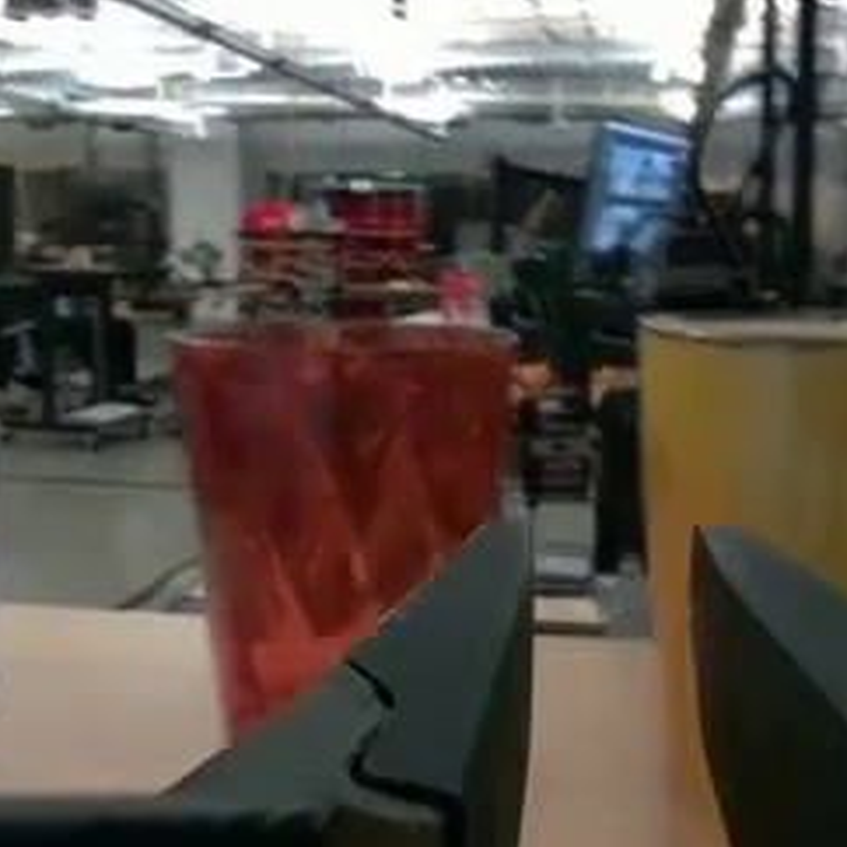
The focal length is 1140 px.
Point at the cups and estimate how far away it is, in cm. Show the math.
Pixel: (334, 498)
Opposite edges: (199, 539), (501, 497)
Span in the image = √((501 − 199)² + (539 − 497)²) = 305 px
Physical span ≈ 7.5 cm
Distance from the camera = focal length × physical span / span in the image = 1140 × 7.5 / 305 = 28.0 cm
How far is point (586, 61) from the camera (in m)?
5.205
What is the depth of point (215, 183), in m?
5.379
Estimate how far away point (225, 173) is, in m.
5.378
